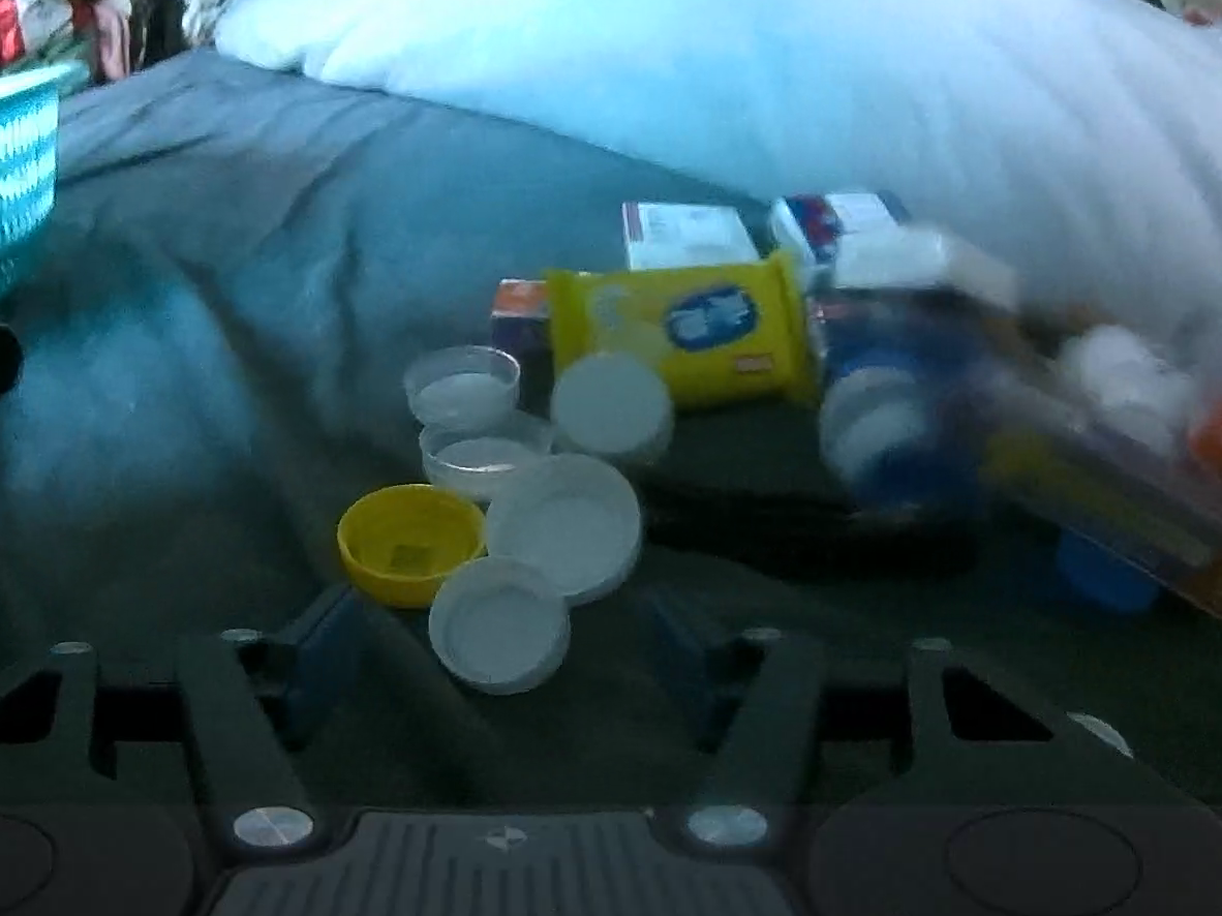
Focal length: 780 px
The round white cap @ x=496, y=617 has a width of 33 millimeters.
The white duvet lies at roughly 402 millimeters from the camera.
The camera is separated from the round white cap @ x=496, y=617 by 174 millimeters.
